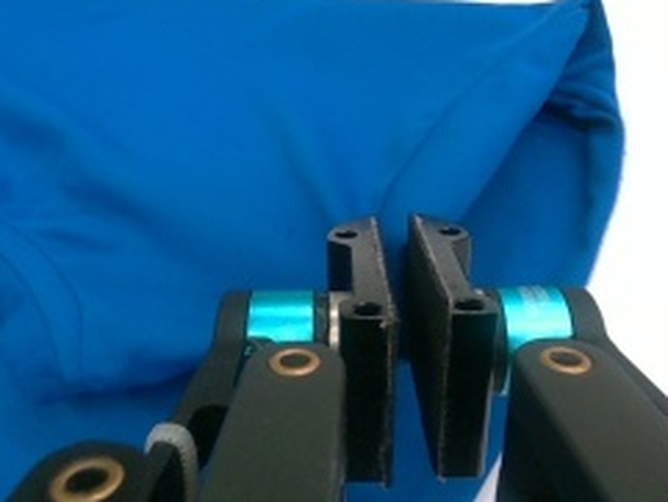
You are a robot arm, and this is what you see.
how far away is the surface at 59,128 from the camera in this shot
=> Approximately 18.2 centimeters.
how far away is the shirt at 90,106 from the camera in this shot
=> Approximately 18.8 centimeters.
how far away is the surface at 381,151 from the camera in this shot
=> Approximately 17.3 centimeters.
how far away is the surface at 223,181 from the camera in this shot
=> Approximately 17.3 centimeters.
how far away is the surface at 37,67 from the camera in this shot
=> Approximately 19.5 centimeters.
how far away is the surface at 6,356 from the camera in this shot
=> Approximately 14.9 centimeters.
